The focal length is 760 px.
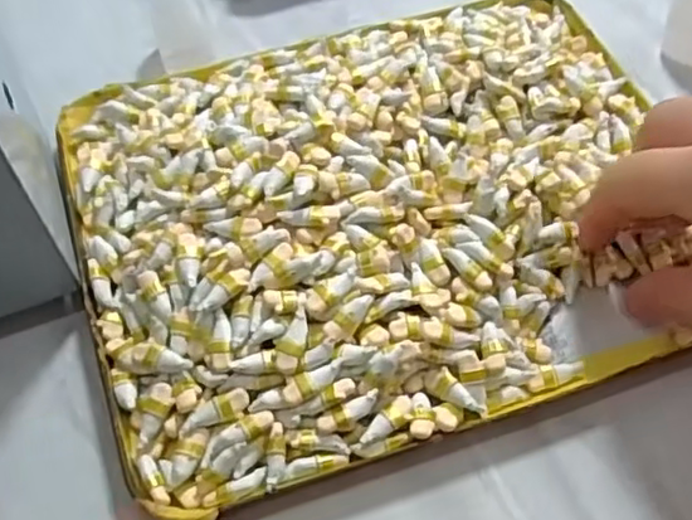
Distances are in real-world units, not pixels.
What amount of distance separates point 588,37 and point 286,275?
199 mm

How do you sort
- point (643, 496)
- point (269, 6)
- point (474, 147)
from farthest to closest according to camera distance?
point (269, 6) > point (474, 147) > point (643, 496)

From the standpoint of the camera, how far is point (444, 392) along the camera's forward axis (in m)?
0.26

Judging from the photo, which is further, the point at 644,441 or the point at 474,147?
the point at 474,147

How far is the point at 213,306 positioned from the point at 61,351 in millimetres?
68

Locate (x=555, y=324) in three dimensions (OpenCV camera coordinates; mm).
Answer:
(79, 25, 284)

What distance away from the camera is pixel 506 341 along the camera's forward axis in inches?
10.51

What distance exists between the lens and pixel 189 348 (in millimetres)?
264

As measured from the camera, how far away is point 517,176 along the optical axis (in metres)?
0.29

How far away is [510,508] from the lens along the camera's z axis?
0.25 metres

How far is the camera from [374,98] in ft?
1.00

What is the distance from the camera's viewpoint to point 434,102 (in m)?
0.32

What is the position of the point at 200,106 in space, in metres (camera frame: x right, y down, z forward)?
(-0.062, -0.066, 0.332)

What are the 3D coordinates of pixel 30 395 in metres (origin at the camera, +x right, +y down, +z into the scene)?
(-0.114, 0.050, 0.276)

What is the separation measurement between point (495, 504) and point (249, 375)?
0.304 ft

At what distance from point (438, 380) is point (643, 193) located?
0.09 metres

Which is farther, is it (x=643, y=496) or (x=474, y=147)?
(x=474, y=147)

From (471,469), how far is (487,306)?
2.25 inches

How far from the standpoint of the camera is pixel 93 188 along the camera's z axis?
1.011 feet

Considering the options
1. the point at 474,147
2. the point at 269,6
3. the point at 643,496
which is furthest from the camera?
the point at 269,6

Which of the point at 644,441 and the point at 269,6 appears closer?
the point at 644,441

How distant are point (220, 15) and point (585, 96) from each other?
0.612 feet

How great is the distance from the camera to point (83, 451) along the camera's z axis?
26.3cm
